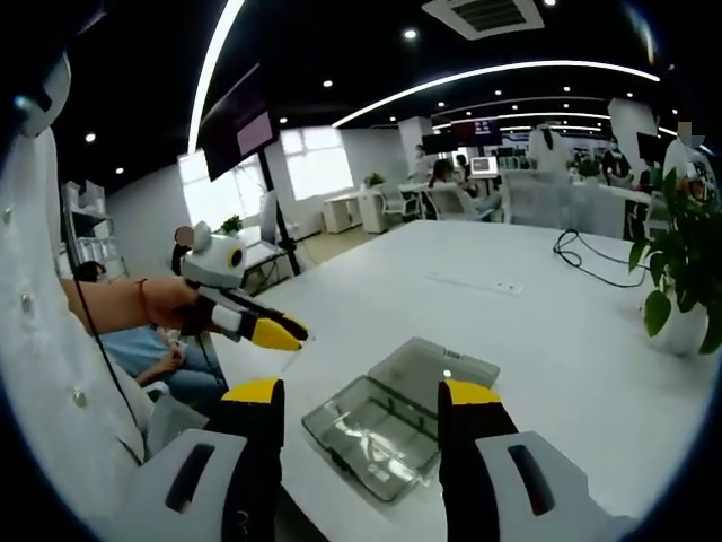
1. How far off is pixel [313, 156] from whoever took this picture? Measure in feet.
16.7 feet.
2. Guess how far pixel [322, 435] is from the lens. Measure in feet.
0.9 feet.
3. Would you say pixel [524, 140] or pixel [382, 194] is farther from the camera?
Pixel [524, 140].
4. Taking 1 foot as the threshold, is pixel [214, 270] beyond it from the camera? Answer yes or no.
No.
